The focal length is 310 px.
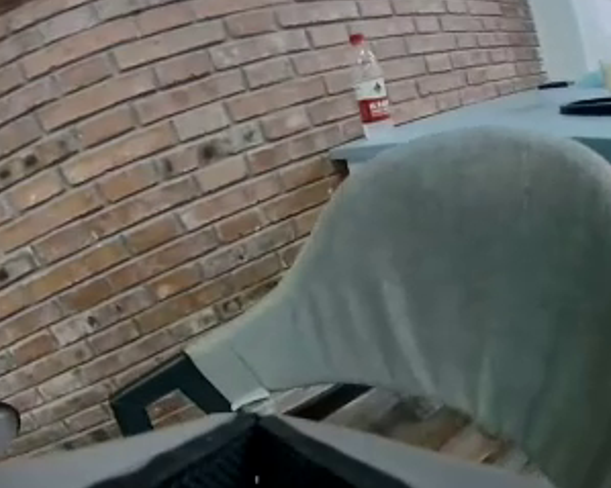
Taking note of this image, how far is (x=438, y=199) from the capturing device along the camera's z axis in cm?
25.6

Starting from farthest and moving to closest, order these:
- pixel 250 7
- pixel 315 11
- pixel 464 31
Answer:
pixel 464 31, pixel 315 11, pixel 250 7

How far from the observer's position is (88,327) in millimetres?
545

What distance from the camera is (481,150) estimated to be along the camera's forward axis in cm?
22.7

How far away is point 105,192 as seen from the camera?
52.1 centimetres

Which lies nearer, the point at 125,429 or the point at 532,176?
the point at 532,176

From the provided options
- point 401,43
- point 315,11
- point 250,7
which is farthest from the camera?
point 401,43

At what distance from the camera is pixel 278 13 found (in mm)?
612

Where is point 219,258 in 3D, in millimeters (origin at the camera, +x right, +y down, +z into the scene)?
(-188, 31, 657)

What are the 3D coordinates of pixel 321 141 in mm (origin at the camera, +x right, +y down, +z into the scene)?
(42, -241, 717)

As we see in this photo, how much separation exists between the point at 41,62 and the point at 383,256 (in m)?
0.685

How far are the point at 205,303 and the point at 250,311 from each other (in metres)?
0.345

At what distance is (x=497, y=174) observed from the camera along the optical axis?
218 millimetres

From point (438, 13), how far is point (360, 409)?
1.246 metres

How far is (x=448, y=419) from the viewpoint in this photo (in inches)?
30.75

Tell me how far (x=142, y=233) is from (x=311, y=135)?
1.433ft

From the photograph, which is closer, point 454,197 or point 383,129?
point 454,197

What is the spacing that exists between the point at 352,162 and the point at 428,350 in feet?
1.661

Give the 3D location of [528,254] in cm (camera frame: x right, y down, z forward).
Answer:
(16.2, 0.6, 20.5)

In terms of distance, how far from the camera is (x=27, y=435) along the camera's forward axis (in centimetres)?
49.6

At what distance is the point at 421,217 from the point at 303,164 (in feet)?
1.568

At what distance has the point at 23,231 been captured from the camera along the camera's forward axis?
453 millimetres

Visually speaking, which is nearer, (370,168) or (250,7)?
(370,168)
